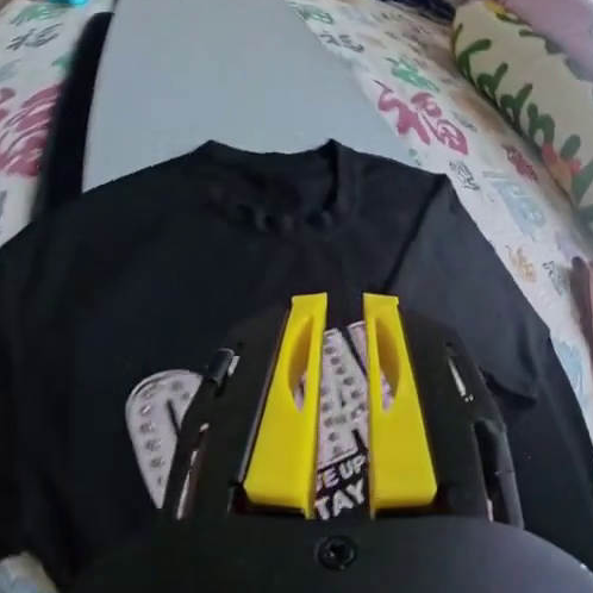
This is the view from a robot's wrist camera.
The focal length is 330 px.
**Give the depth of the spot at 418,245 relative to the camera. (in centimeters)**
Looks like 51.5 centimeters.

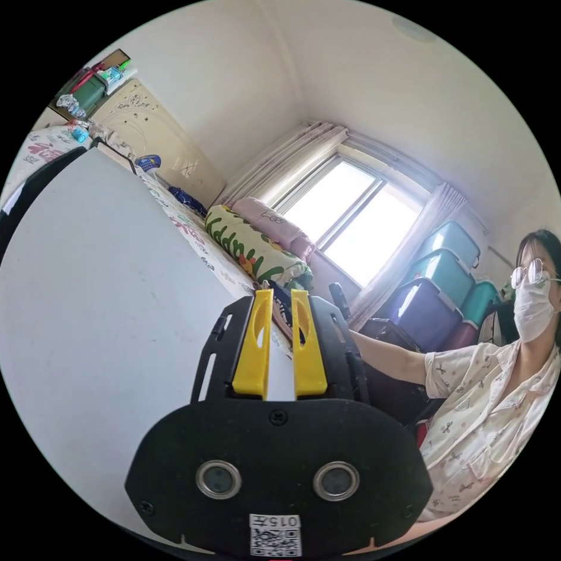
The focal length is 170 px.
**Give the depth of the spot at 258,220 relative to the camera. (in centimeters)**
Looks like 171.7 centimeters.

